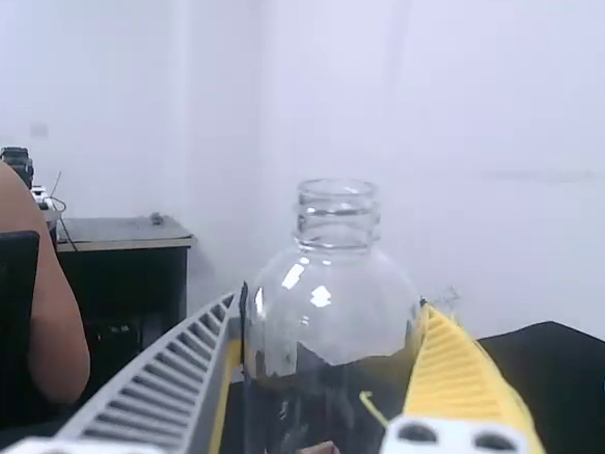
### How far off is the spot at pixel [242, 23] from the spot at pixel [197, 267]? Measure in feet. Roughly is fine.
About 3 feet apart.

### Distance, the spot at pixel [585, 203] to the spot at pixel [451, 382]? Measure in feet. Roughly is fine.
Just about 3 feet.

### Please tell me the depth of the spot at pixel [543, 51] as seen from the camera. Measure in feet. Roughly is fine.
3 feet from the camera.

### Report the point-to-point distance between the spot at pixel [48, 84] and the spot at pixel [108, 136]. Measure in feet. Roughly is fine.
My estimate is 1 foot.

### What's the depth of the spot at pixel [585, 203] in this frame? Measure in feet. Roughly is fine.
Looks like 3 feet.

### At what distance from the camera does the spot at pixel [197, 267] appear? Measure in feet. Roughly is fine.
About 7 feet from the camera.

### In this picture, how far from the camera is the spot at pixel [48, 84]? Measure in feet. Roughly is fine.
It's 6 feet away.

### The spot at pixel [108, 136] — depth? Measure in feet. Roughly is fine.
Depth: 7 feet.

